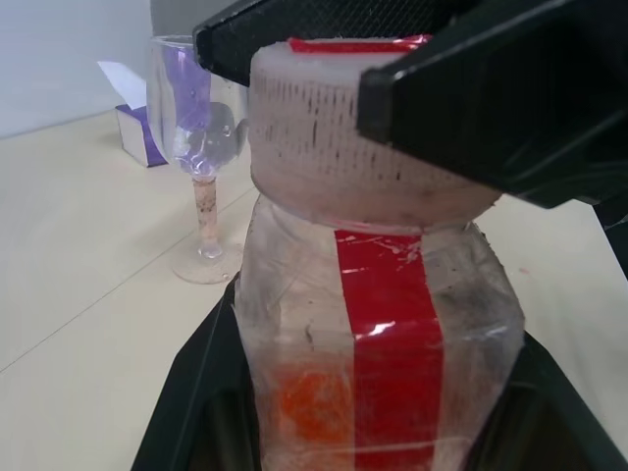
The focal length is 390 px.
* **depth to the spot at pixel (x=251, y=426):** 6.1 cm
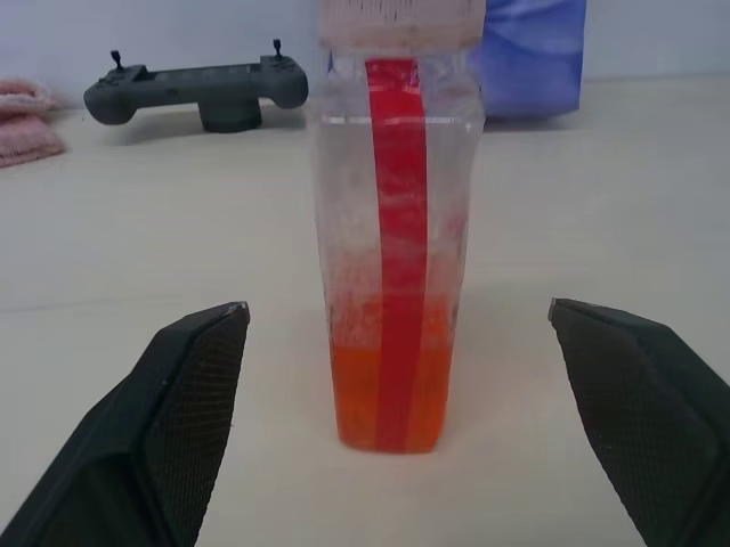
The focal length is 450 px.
* **depth to the drink @ (x=388, y=399):** 15.5 cm
